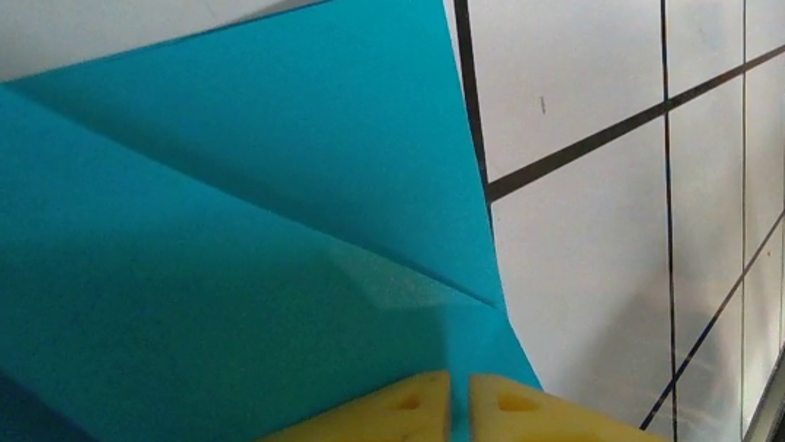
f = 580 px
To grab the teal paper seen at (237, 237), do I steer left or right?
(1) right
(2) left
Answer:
2
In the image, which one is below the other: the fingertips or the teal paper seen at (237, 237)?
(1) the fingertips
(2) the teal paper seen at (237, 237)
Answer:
1
